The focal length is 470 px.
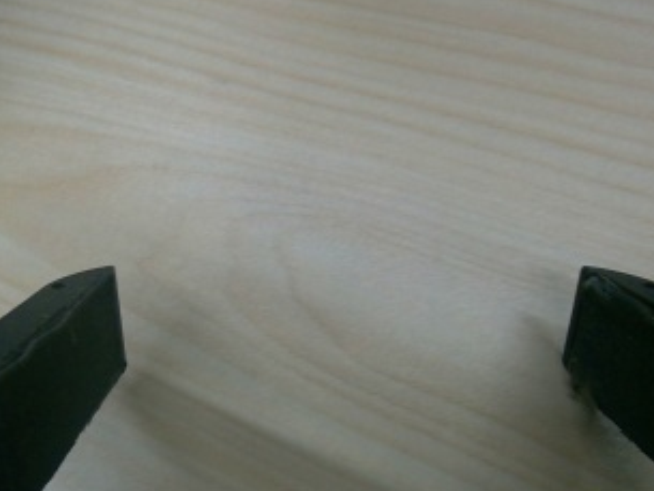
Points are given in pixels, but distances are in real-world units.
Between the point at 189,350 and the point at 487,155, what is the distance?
3.40 inches

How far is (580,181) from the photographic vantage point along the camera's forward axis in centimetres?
11.7

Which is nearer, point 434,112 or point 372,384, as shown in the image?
point 372,384

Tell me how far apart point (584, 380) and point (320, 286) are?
0.055 metres

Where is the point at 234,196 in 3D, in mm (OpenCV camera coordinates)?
(-23, -12, 116)

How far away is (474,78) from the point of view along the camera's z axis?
5.18 inches

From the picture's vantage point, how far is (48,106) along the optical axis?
0.128 metres

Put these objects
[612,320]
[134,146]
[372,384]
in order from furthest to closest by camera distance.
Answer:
[134,146] → [372,384] → [612,320]

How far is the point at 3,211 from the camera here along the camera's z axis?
0.114 meters

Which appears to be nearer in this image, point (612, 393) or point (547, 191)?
point (612, 393)

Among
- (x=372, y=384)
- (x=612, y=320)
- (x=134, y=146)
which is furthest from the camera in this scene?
(x=134, y=146)

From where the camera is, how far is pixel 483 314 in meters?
0.103

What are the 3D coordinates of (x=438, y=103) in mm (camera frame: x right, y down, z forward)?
(30, -38, 127)

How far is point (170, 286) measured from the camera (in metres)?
0.106

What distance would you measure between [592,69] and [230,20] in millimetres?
105

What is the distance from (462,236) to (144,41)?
0.109m

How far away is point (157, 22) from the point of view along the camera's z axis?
0.142 m

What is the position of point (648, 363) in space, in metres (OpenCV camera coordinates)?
(0.045, 0.017, 0.068)

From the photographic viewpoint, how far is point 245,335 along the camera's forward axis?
0.101m

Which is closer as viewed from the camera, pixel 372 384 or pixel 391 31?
pixel 372 384

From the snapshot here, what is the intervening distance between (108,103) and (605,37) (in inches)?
5.62

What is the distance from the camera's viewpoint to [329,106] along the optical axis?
0.127 metres

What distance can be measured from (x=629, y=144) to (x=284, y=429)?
109 millimetres
